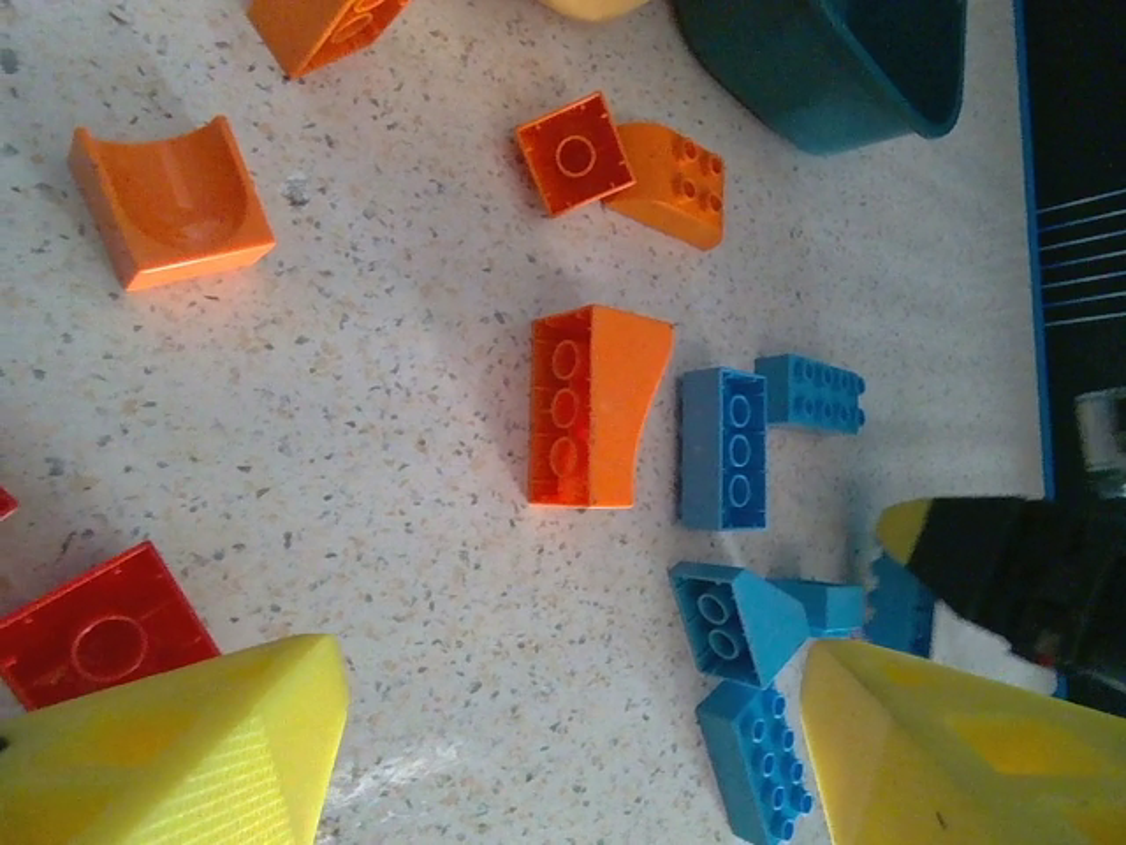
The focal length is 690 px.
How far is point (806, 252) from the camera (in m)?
0.359
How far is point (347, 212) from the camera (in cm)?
19.7
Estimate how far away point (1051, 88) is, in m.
0.649
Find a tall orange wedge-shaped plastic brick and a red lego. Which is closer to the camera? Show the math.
Tall orange wedge-shaped plastic brick: pixel (600, 360), depth ≈ 21.4 cm
Red lego: pixel (115, 625), depth ≈ 13.7 cm
Compare the depths: 13.7 < 21.4
Closer to the camera: red lego
